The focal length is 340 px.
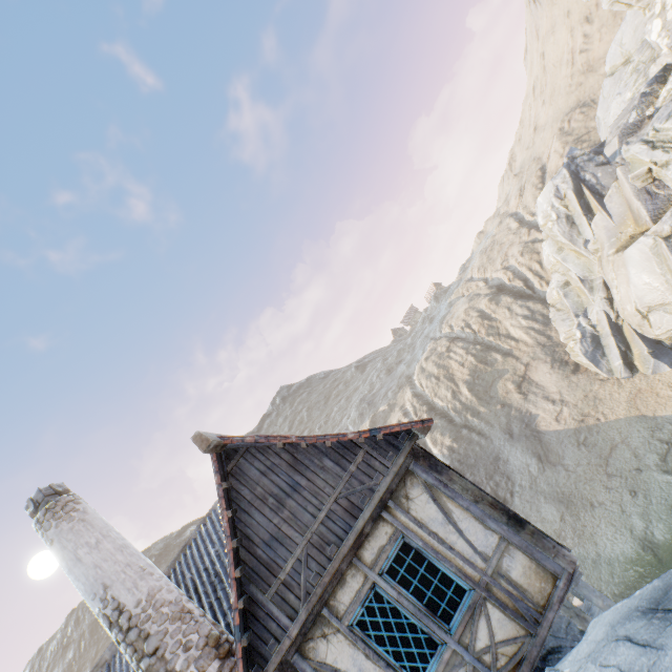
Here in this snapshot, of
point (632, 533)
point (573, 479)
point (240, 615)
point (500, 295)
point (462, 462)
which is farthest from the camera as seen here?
point (500, 295)

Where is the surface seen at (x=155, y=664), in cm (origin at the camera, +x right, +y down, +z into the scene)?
(-260, 473, 484)

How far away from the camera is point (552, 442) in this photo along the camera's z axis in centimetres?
2458

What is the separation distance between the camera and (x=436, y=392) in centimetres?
4166

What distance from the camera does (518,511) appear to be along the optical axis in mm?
23578

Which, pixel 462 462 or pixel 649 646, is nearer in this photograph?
pixel 649 646

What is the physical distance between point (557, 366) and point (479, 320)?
13.7 m

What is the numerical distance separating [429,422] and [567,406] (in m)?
25.5

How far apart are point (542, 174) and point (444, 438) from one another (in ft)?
117

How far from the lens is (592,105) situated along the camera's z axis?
35.6 m

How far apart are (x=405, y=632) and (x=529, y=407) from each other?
91.9 feet

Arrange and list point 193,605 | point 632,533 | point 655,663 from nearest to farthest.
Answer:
point 655,663
point 193,605
point 632,533

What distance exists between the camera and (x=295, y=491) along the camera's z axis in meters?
5.85

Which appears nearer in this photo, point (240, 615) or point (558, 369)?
point (240, 615)

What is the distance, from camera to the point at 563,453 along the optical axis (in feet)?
76.4

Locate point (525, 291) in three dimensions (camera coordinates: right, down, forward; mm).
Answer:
(21029, -4951, 37281)

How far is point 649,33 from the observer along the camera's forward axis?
20.1m

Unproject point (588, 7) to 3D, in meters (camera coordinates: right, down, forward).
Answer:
(29.92, -38.88, 39.81)

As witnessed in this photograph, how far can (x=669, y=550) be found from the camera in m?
14.8

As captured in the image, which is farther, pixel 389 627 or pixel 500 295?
pixel 500 295

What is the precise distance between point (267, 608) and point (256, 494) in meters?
1.66

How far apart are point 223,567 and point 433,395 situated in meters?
37.7

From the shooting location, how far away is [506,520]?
5586 millimetres
